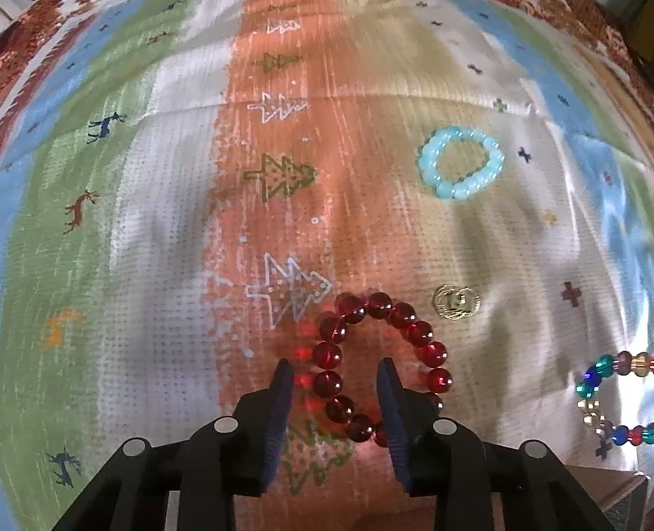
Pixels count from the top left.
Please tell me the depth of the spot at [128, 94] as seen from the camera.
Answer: ~20.0 cm.
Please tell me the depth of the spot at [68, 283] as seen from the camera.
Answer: ~14.1 cm.
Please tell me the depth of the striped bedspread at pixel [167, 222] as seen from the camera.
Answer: ~16.0 cm.
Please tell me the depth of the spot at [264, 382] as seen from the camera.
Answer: ~13.4 cm.
